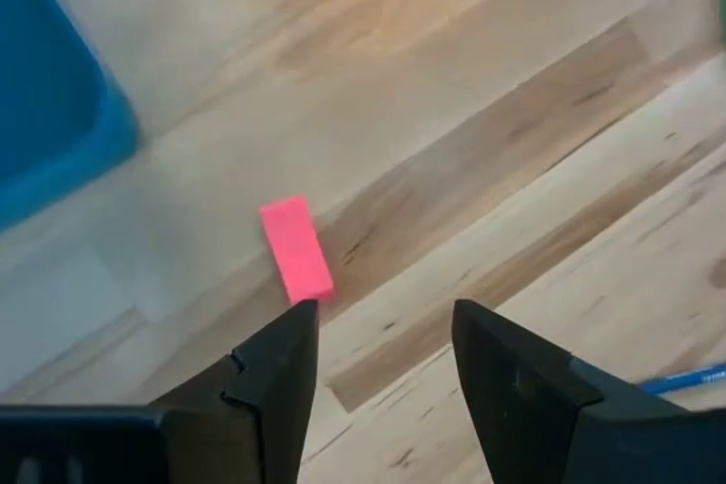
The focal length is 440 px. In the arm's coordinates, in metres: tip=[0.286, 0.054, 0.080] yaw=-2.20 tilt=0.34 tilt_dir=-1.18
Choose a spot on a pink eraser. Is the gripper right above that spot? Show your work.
Pink eraser: pixel (295, 248)
Going straight down, the gripper lands at: (338, 274)
Gap right in the picture ≈ -0.020 m
Gap up in the picture ≈ 0.012 m
Picture right, in the arm's axes = (cos(yaw), sin(yaw)) = (cos(-2.20), sin(-2.20)) = (-0.589, -0.808)
Picture up, in the arm's axes = (-sin(yaw), cos(yaw)) = (0.808, -0.589)
Move = gap right × picture right + gap up × picture up = -0.020 × (-0.589, -0.808) + 0.012 × (0.808, -0.589) = (0.021, 0.009) m
New position = tip + move = (0.286, 0.054) + (0.021, 0.009) = (0.307, 0.063) m
Length of the move = √(0.021² + 0.009²) = 0.023 m
Lined up (within 0.02 m)? 0.023 ≥ 0.02, so no
